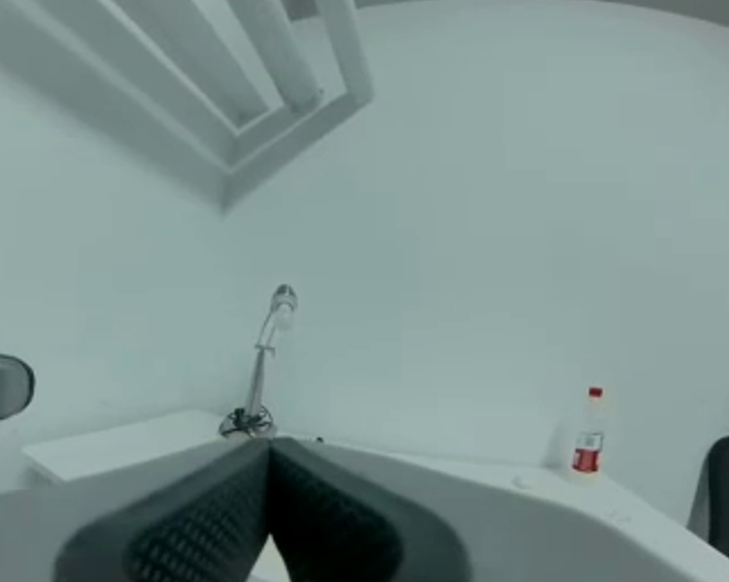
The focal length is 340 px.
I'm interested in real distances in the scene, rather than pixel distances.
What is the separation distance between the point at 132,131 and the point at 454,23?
120.3cm

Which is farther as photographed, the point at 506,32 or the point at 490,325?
the point at 506,32

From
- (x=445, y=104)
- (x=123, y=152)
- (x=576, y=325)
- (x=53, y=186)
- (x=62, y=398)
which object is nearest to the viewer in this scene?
(x=53, y=186)

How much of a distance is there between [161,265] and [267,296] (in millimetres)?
349

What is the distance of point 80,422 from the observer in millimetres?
582

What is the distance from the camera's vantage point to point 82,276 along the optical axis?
58.2 cm

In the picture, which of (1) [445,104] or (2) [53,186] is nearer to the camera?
(2) [53,186]

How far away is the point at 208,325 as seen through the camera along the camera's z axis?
1078 mm

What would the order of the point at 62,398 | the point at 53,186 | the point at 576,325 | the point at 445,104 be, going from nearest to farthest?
the point at 53,186 → the point at 62,398 → the point at 576,325 → the point at 445,104

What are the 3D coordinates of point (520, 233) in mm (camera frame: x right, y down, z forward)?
(442, -155, 965)

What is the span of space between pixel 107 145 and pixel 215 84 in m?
0.542

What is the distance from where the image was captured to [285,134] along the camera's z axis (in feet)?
3.757

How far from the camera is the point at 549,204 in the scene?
964mm

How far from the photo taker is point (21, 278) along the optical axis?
436 mm

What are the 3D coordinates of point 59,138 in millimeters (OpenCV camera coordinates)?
(-617, -324, 483)

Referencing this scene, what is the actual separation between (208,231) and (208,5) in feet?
2.385

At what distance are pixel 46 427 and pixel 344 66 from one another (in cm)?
126.8

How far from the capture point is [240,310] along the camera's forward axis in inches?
41.80

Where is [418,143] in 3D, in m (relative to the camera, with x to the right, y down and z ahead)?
(0.187, -0.462, 1.056)

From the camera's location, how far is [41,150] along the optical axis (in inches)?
17.55

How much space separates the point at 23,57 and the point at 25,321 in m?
0.551

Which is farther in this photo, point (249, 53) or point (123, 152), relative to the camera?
point (249, 53)

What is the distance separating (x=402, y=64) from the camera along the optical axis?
1114 mm
